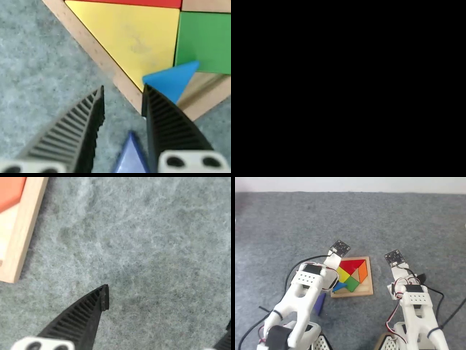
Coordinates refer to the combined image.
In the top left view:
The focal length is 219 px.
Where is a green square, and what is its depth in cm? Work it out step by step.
Pixel: (208, 41)
Edge pixels: (204, 72), (211, 12)
Size in pixels = √((211 − 204)² + (72 − 12)²) = 60 px
Actual size ≈ 3.6 cm
Depth = focal length × actual size / size in pixels = 219 × 3.6 / 60 = 13.1 cm
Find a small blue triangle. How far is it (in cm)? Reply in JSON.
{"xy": [172, 80], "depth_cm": 13.2}
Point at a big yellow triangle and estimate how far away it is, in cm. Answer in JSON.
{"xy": [129, 34], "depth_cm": 13.3}
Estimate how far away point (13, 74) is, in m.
0.153
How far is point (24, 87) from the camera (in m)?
0.154
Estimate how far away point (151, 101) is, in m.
0.110
